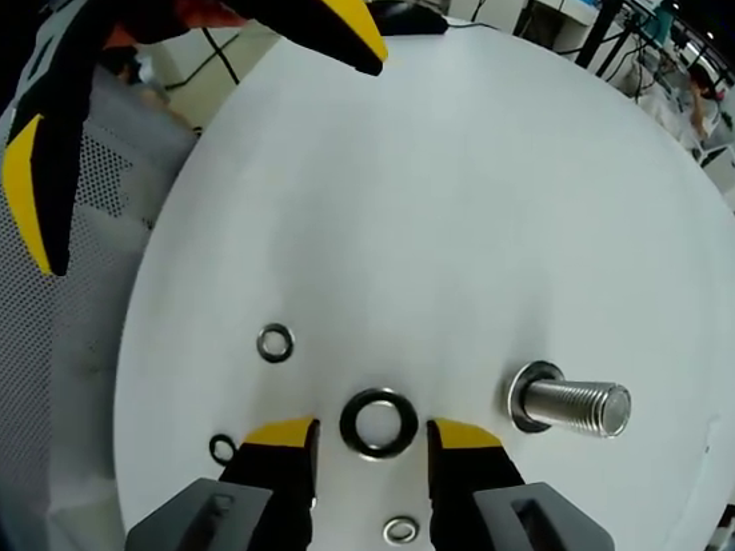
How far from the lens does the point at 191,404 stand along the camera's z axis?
4.66 inches

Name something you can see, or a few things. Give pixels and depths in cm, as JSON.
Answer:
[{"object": "large washer", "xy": [378, 422], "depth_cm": 11.7}]

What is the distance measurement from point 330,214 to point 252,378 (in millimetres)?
93

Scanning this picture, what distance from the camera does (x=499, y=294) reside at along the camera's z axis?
0.135 meters

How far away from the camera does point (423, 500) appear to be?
10.4 centimetres

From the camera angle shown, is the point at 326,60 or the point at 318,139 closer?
the point at 318,139

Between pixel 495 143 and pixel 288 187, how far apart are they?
0.454 ft

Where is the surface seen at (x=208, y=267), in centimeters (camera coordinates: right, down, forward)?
(-8.8, -0.6, 14.1)

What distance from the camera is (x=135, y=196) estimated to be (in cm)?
14.9

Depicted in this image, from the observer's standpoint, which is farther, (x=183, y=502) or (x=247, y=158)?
(x=247, y=158)

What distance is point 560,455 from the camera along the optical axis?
10.7cm

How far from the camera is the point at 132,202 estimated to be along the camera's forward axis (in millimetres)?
148

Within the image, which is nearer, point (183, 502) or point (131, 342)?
point (183, 502)

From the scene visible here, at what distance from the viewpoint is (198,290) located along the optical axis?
137 millimetres

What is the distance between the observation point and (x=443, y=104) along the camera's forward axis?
0.176 m

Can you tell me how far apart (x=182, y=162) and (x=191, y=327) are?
13.1cm

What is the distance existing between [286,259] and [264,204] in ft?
0.124

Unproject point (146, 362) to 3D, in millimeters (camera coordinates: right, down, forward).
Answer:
(-131, 48, 124)
